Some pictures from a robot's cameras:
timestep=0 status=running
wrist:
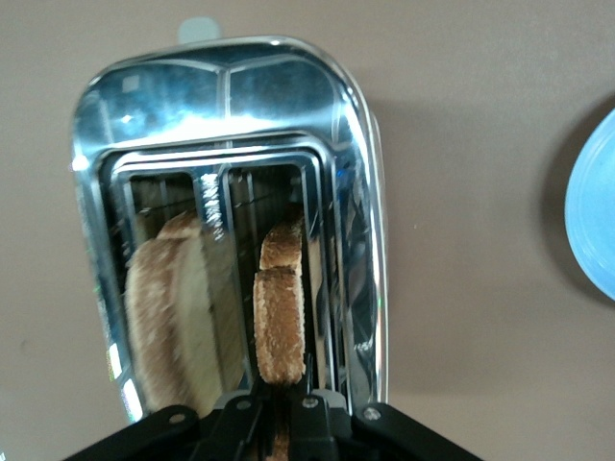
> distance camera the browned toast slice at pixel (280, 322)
About 0.145 m
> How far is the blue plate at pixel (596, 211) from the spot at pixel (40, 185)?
About 0.538 m
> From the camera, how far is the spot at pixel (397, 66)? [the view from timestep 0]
About 0.313 m
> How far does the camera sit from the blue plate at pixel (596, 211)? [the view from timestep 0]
About 0.297 m
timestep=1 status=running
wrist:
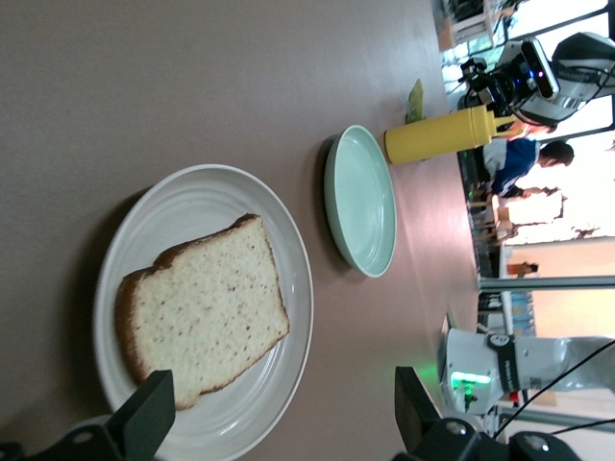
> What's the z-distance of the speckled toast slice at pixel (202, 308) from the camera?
About 0.245 m
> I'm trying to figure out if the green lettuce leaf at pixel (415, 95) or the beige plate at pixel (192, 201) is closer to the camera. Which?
The beige plate
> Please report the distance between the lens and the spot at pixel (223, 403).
About 0.263 m
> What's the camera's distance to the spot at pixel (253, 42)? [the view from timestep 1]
About 0.357 m
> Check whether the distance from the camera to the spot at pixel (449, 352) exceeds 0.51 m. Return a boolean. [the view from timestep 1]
True
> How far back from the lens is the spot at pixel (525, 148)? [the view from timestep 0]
About 0.308 m
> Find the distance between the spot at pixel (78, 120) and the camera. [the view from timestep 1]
About 0.207 m
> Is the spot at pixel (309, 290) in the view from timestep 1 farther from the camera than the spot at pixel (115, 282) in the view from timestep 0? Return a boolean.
True
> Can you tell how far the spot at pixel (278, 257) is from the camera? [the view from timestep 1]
About 0.337 m
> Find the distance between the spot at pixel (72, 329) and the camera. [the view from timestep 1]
About 0.191 m
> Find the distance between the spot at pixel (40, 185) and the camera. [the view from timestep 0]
About 0.404 m
